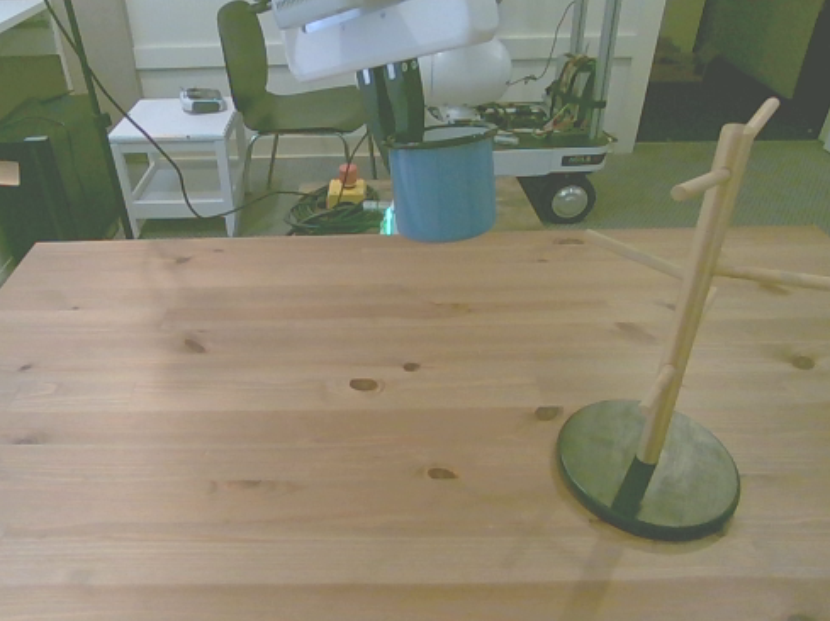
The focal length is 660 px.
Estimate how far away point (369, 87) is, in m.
0.540
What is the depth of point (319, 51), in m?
0.558
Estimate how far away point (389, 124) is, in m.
0.538
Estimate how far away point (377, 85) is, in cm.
53.3
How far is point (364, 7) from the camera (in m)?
0.508
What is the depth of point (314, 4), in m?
0.548
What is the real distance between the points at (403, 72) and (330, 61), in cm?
7.2
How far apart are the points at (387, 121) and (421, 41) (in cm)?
7.5
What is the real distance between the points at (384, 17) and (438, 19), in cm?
5.1
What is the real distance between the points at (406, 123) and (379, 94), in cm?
3.2
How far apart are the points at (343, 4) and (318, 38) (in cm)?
3.9
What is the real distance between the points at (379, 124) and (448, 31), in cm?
10.6
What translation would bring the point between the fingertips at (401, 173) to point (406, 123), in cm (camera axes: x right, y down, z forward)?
0.2, -3.7, -2.4
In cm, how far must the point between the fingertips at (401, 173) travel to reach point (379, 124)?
4.5
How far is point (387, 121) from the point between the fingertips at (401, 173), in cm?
4.7
